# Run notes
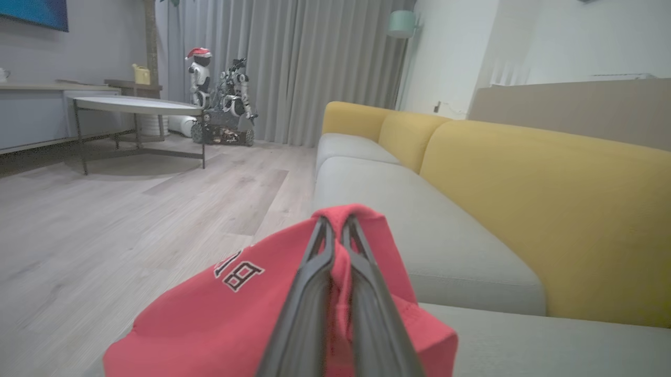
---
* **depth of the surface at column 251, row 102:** 3.40 meters.
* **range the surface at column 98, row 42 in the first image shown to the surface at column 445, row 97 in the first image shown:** 2.96 meters.
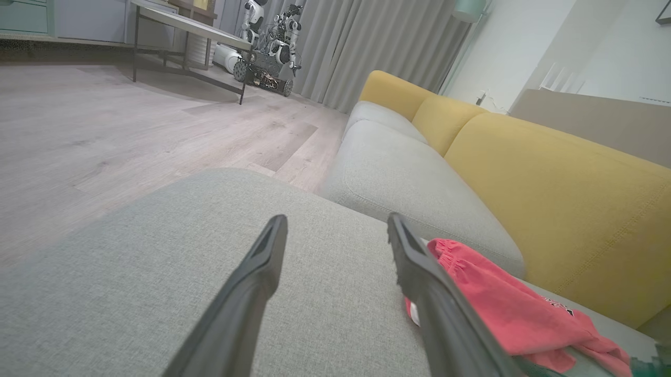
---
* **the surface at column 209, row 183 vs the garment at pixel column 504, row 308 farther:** The surface at column 209, row 183.
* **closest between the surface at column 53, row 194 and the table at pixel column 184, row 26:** The surface at column 53, row 194.
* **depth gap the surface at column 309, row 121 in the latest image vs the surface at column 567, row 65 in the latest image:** 0.94 meters.
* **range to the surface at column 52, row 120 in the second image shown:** 0.96 meters.
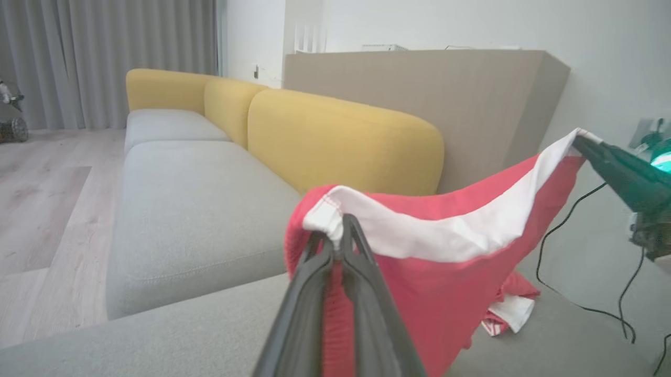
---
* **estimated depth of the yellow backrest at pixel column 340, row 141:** 0.80 meters.
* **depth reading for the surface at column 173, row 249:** 0.56 meters.
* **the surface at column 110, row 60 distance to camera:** 2.55 meters.
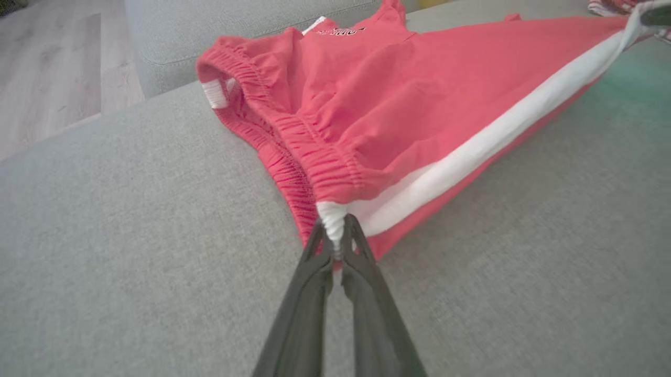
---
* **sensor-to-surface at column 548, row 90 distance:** 0.14 meters.
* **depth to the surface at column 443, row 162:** 0.12 meters.
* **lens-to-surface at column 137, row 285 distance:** 0.14 meters.
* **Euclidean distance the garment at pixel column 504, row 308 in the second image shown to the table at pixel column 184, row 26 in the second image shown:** 2.04 meters.
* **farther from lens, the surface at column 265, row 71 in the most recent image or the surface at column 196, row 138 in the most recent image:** The surface at column 196, row 138 in the most recent image.
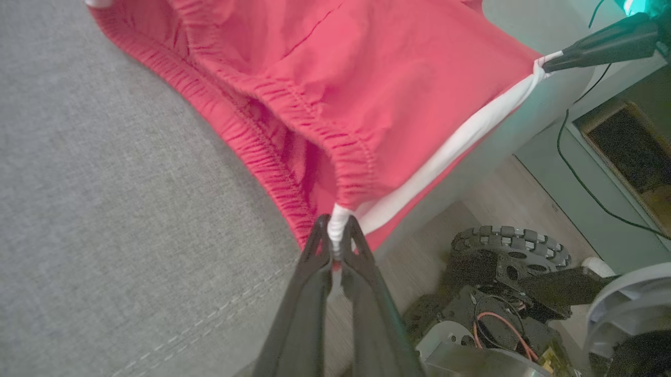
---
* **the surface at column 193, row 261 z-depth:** 0.13 meters.
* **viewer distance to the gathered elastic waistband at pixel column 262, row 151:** 0.13 meters.
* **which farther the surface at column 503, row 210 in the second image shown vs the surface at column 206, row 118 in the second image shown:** The surface at column 206, row 118 in the second image shown.
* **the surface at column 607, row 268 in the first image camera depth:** 0.52 meters.
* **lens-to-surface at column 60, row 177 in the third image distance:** 1.54 meters.
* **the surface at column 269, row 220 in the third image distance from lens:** 0.71 meters.
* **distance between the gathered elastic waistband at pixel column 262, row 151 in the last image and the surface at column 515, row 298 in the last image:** 0.48 meters.
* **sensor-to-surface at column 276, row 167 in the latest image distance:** 0.13 meters.
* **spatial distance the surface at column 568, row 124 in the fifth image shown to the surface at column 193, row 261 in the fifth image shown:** 0.87 meters.
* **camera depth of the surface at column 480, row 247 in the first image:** 0.65 meters.
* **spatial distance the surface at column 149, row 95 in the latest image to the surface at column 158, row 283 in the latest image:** 0.10 meters.
